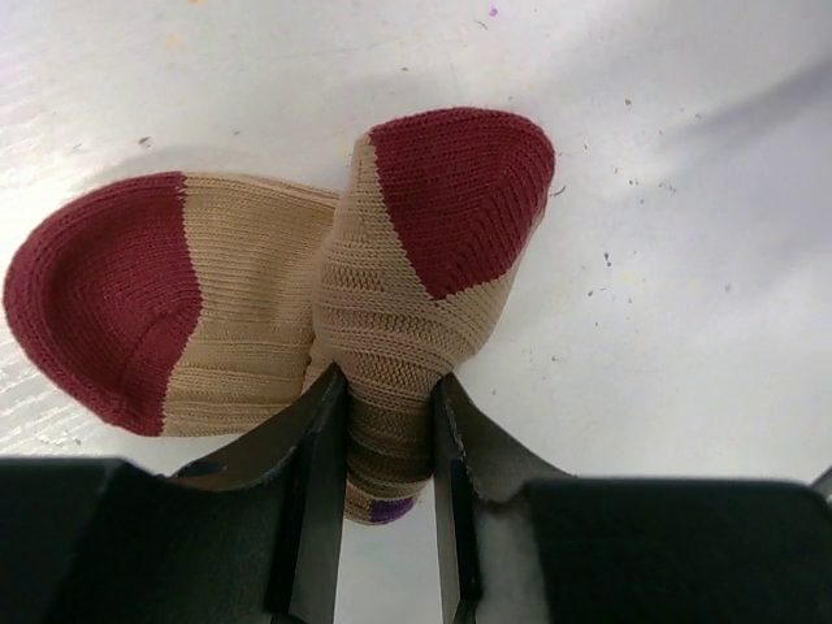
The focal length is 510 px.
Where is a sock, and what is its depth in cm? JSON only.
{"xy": [157, 295], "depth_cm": 14.5}
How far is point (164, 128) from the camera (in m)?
0.14
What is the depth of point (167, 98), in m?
0.14
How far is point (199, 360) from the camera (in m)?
0.15
